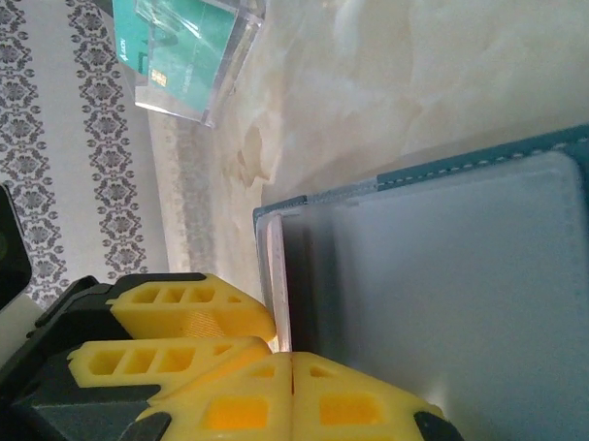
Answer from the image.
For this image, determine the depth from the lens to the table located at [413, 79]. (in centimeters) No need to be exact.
8 centimeters
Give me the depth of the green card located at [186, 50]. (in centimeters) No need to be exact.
18 centimeters
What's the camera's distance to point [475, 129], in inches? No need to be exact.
3 inches
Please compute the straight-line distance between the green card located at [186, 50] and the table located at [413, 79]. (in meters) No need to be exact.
0.13 meters
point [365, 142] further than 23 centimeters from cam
no
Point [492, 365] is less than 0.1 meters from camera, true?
yes
